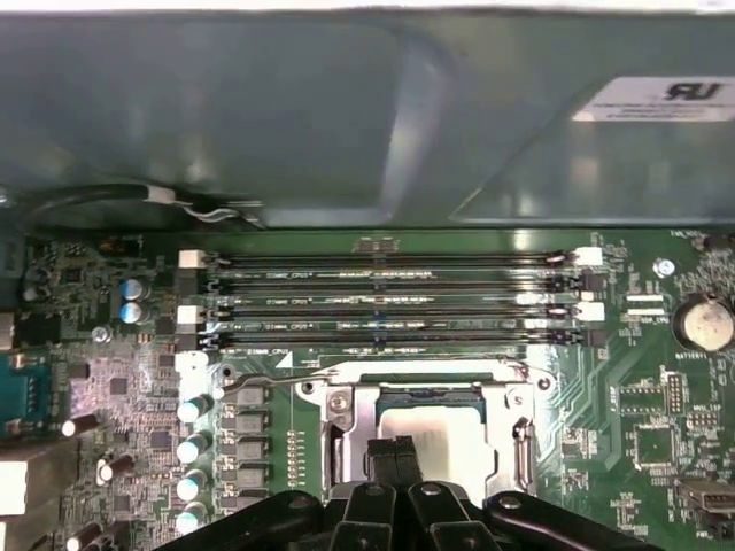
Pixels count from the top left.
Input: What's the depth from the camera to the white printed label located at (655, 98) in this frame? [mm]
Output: 76
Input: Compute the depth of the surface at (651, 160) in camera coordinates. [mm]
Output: 108
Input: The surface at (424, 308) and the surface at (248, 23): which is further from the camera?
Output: surface at (424, 308)
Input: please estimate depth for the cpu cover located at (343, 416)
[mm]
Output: 176
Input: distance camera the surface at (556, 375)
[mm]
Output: 183
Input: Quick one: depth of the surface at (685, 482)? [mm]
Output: 180
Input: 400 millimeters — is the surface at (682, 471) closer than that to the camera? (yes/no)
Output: yes
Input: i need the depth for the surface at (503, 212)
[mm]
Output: 167
